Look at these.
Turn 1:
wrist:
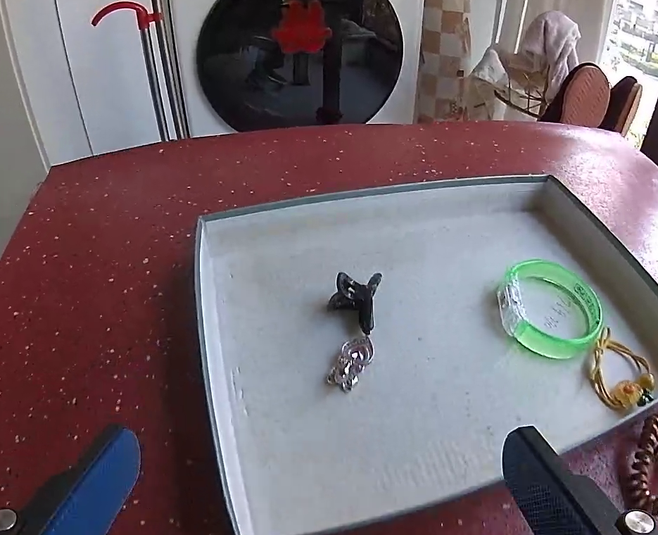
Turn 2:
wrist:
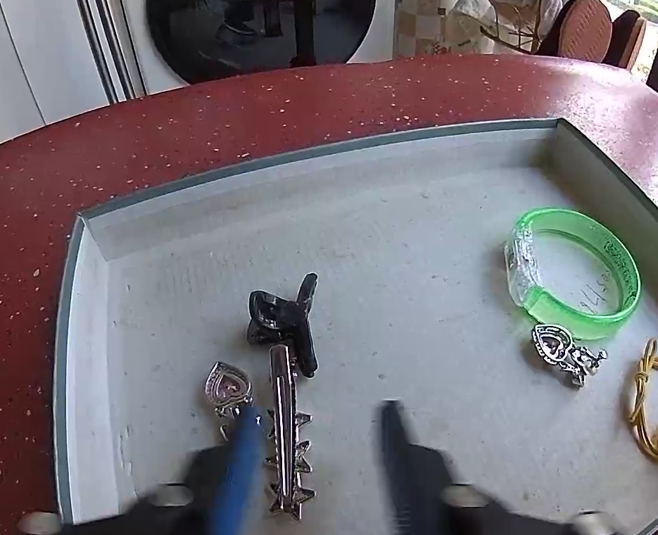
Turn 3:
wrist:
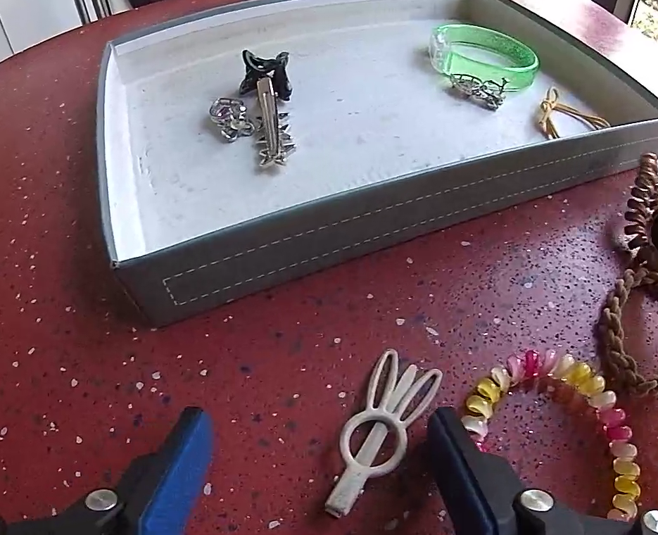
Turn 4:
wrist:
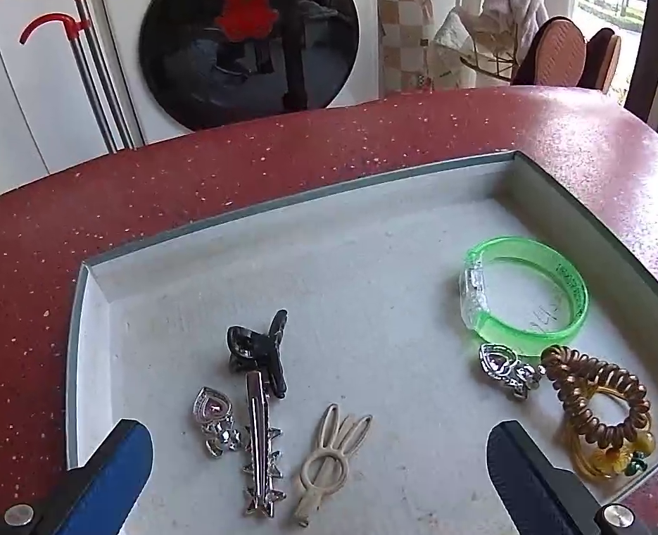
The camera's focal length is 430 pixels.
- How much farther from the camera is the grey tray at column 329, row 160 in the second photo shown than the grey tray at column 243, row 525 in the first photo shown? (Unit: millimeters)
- 68 mm
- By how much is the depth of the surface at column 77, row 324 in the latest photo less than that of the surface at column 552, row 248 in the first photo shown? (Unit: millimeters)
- 122 mm
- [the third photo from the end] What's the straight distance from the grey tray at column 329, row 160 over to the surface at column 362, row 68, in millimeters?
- 191 mm
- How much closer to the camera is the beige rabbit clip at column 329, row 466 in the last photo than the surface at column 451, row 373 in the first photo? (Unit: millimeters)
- 64 mm
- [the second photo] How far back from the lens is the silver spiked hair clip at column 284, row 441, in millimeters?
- 140 mm
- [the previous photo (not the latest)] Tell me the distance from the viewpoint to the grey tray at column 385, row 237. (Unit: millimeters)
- 156 mm
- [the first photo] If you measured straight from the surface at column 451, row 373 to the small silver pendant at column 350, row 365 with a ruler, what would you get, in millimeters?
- 57 mm
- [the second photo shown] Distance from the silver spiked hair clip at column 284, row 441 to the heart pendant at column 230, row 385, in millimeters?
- 32 mm
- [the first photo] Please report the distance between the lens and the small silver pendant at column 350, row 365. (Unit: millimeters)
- 226 mm
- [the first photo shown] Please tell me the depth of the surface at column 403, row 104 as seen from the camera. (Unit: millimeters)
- 1115 mm
